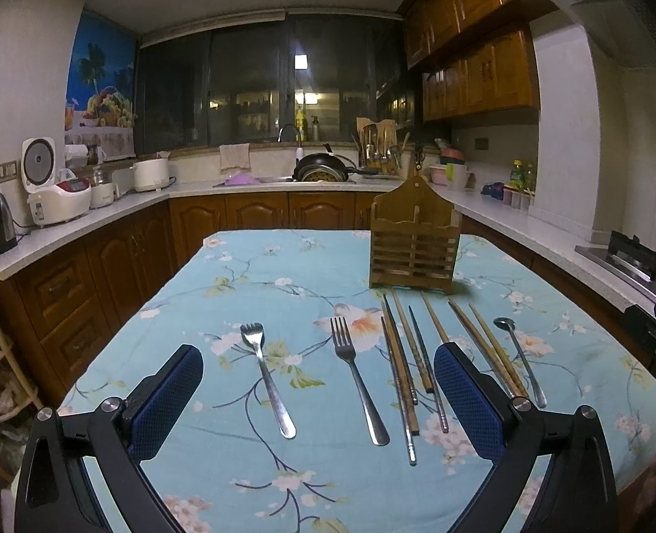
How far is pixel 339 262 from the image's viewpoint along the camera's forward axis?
56.2cm

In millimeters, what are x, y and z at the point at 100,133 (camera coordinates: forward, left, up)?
(1317, 1601, 951)

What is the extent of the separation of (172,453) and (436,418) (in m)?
0.233

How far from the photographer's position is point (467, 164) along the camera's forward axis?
1.786 m

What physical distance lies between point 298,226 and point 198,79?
1.581 meters

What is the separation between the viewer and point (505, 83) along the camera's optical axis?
33.57 inches

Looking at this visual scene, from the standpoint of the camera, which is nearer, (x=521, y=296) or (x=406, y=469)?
(x=406, y=469)

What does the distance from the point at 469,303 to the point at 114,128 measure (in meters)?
2.392

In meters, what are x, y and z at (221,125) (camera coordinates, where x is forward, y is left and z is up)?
(1.876, 0.826, 1.100)

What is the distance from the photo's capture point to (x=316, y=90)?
1.828 metres

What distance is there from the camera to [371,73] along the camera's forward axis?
1.790 meters

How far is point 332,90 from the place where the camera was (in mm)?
1833

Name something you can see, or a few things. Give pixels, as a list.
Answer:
- sink (280, 179)

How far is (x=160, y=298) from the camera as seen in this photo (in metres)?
0.398

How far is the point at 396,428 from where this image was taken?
0.209m

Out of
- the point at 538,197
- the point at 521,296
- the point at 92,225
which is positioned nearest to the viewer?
the point at 521,296

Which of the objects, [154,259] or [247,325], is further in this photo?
[154,259]

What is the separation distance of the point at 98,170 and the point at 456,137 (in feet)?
8.021
